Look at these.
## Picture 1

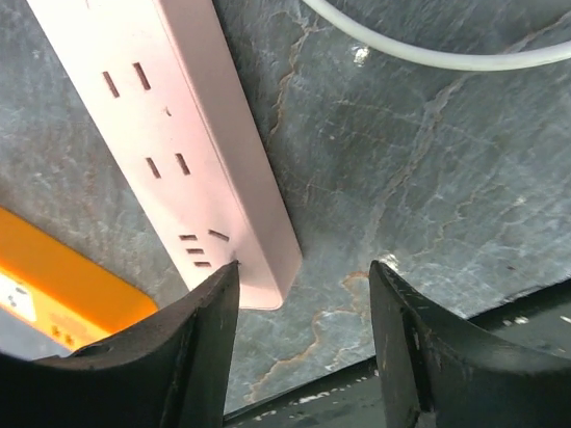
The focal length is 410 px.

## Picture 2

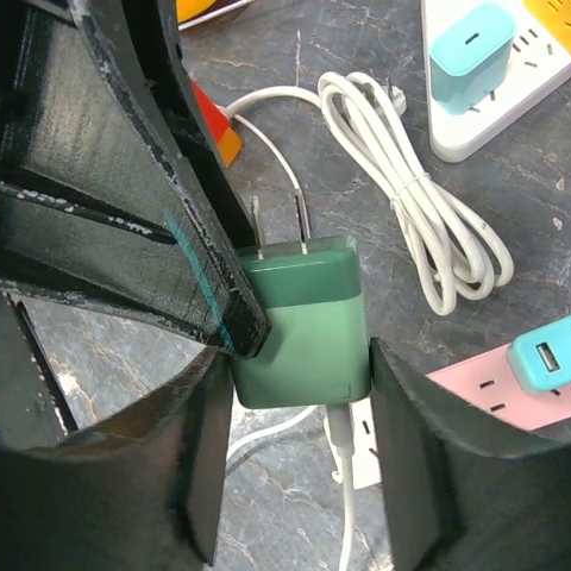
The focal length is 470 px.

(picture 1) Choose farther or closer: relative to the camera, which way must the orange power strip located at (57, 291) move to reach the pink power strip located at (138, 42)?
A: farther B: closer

B

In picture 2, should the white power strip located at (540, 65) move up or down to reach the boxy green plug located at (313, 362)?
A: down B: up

A

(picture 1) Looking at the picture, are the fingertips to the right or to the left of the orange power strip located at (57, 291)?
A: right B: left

A

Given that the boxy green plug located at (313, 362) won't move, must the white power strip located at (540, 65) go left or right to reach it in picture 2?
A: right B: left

B

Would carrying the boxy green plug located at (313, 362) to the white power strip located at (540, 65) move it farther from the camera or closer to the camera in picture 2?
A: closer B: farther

B

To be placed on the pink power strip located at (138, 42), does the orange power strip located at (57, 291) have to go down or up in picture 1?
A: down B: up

B

